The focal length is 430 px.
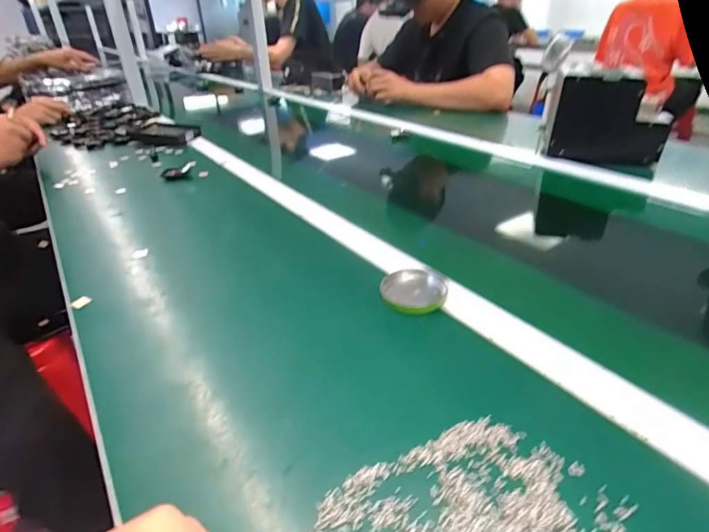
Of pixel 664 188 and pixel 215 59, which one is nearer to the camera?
pixel 664 188

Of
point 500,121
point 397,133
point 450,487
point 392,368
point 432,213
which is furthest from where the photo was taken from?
point 432,213

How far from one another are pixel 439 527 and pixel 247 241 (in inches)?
17.72

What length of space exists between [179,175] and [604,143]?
2.471 feet

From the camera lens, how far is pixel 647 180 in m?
0.75

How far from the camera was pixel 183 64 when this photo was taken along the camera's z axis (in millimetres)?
1947

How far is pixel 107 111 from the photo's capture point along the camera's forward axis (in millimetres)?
1239

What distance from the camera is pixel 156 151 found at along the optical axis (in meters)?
0.92

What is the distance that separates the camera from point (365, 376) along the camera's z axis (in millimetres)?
573

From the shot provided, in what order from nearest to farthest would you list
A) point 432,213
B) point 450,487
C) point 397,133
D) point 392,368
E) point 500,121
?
1. point 450,487
2. point 392,368
3. point 397,133
4. point 500,121
5. point 432,213

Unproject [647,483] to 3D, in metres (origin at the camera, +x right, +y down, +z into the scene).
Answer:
(0.185, 0.137, 0.271)

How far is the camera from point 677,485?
0.27 meters

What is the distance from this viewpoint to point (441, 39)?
1333 millimetres

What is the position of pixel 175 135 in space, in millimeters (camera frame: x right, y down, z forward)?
(-397, -289, 954)

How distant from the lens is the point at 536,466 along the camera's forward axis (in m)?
0.27

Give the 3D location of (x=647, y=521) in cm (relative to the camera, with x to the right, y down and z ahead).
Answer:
(17.9, 15.6, 26.2)

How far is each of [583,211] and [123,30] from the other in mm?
1783

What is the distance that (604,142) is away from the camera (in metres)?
0.76

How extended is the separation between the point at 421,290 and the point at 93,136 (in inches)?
38.01

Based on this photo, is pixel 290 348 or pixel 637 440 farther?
pixel 290 348

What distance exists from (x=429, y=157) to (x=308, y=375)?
94.0 centimetres

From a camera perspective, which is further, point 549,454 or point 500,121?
point 500,121

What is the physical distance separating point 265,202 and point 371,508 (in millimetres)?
475
